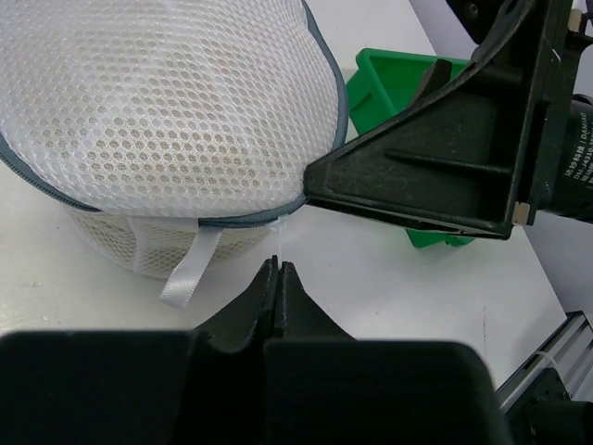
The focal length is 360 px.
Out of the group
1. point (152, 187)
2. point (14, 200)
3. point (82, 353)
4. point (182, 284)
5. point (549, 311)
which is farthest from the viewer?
point (549, 311)

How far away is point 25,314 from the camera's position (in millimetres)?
210

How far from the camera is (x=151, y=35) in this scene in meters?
0.14

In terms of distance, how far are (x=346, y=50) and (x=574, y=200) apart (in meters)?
0.41

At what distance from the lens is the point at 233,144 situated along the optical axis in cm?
13.8

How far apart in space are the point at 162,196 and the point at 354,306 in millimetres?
257

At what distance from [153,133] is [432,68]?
0.17m

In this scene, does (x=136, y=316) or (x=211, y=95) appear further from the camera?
(x=136, y=316)

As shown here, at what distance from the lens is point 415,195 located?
0.15 meters

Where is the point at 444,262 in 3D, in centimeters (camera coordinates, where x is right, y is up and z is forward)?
(18.5, -4.7, 44.8)

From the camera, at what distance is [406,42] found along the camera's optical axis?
0.62 metres

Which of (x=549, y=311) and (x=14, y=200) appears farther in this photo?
(x=549, y=311)

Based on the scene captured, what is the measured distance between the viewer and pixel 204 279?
0.907 feet

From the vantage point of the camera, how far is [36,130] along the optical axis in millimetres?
120

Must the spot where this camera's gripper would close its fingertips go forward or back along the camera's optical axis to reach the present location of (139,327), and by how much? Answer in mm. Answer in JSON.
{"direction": "forward", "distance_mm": 91}

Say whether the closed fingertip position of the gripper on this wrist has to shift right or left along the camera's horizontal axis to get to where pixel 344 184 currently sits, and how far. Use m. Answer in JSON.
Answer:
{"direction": "right", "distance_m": 0.026}

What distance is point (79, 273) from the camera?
0.762 feet

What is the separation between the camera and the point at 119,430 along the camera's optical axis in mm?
28

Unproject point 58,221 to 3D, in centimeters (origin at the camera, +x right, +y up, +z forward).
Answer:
(-15.6, 0.3, 23.7)

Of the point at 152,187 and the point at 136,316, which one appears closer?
the point at 152,187

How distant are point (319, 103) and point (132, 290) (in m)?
0.18

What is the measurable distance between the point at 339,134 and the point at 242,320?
0.370 feet

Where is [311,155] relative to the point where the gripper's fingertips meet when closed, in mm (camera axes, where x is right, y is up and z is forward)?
(13, 48, 9)

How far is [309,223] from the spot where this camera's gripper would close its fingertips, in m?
0.21

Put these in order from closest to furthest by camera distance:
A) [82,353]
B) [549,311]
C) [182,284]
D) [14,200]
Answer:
[82,353] < [182,284] < [14,200] < [549,311]

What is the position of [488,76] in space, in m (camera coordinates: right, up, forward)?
(0.076, 0.058, 0.141)

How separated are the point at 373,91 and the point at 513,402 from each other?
391mm
